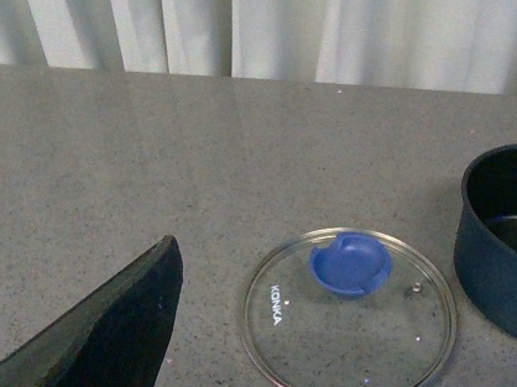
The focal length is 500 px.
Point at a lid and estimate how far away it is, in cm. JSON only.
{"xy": [345, 349], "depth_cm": 35.5}
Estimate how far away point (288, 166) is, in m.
0.558
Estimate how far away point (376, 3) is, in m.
0.683
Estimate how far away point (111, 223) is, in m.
0.470
